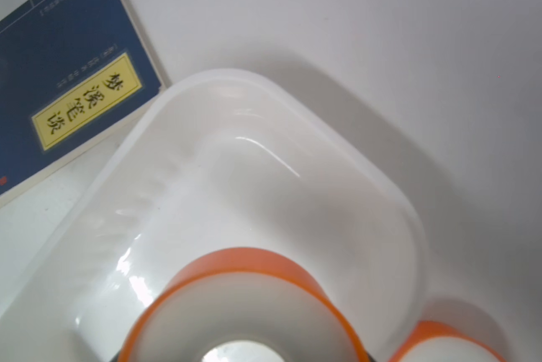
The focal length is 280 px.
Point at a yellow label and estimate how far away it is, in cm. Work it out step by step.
Position in the image: (87, 102)
Edges: (38, 135), (133, 69)
Size in pixels = sqrt((133 - 38)^2 + (135 - 69)^2) = 116 px
Actual size ≈ 9.1 cm
Distance from the camera = focal length * actual size / size in pixels = 280 * 9.1 / 116 = 22.0 cm
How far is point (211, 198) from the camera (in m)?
0.205
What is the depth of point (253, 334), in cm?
8.0
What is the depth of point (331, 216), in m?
0.190
